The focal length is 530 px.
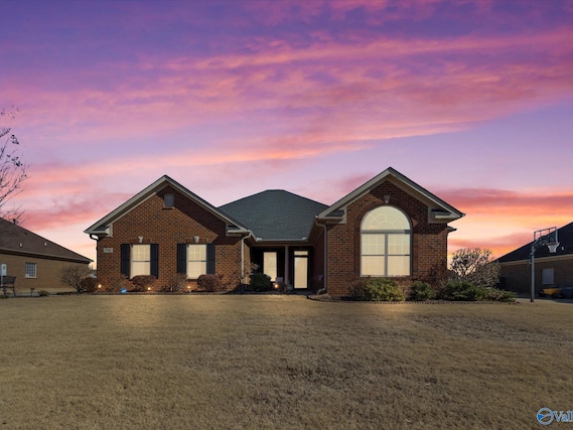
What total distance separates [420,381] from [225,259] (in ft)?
69.9

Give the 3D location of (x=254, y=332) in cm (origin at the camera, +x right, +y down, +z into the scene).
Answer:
(-74, 269, 1207)

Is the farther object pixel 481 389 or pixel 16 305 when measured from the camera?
pixel 16 305

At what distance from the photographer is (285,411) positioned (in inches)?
259

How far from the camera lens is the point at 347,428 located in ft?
19.9

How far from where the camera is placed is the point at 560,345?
10.8 m

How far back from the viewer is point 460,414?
21.5ft

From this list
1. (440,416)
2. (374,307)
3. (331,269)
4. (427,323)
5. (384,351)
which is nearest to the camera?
(440,416)

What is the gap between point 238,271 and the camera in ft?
93.1

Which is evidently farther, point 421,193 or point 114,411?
point 421,193

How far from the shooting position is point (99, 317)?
15.7 metres

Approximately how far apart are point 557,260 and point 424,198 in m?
17.8

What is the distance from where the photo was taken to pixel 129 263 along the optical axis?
28.6 meters

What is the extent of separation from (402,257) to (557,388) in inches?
658

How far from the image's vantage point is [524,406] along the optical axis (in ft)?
22.6

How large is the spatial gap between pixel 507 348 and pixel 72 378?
793 centimetres

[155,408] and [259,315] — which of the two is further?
[259,315]

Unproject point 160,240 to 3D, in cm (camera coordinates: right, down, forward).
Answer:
(-687, 138, 2871)

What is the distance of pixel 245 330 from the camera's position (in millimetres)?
12397

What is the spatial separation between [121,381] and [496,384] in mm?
5558

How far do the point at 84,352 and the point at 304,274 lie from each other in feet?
80.8

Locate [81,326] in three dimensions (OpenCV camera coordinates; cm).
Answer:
(-531, 289, 1357)

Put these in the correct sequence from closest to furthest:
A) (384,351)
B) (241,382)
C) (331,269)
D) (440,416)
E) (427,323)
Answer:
(440,416)
(241,382)
(384,351)
(427,323)
(331,269)
